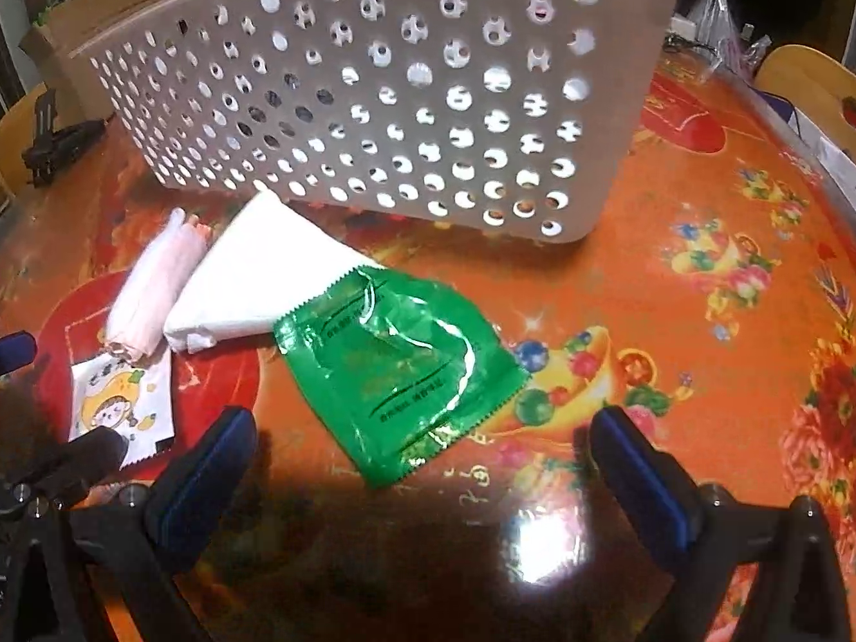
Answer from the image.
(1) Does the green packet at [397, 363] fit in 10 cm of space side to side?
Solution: yes
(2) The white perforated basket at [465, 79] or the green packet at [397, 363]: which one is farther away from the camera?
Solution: the green packet
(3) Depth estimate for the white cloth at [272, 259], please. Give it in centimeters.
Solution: 13.9 cm
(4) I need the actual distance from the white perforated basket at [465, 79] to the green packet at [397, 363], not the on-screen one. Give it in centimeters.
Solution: 9.0 cm
